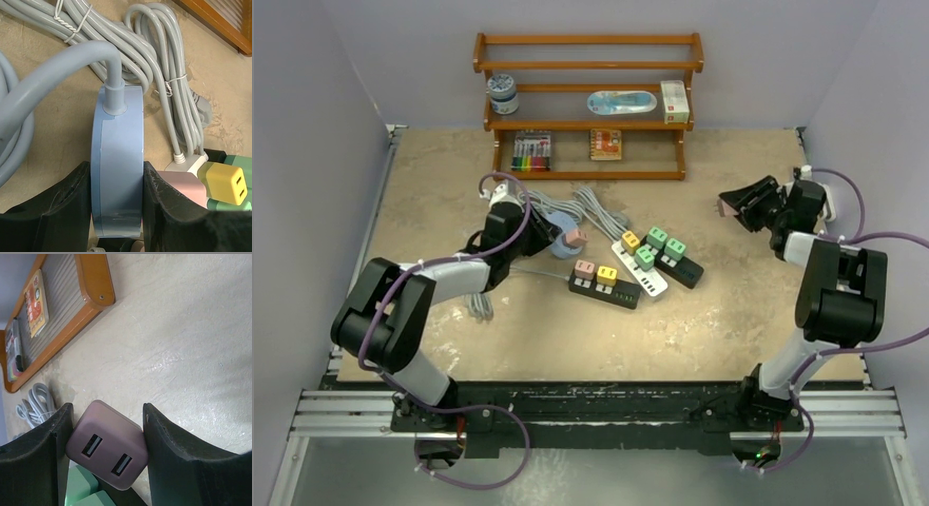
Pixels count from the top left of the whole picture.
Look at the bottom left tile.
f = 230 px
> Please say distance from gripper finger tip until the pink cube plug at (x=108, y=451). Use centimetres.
Close to 3.8 cm.
